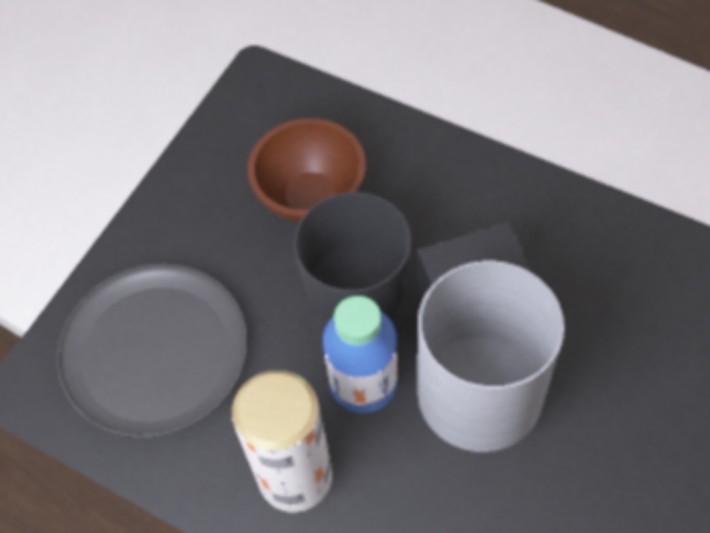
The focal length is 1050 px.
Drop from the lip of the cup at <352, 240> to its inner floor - 7cm
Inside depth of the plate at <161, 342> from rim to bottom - 1cm
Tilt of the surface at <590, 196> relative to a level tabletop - 0 deg
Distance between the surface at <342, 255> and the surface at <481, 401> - 21cm
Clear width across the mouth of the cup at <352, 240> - 8cm
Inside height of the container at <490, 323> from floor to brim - 11cm
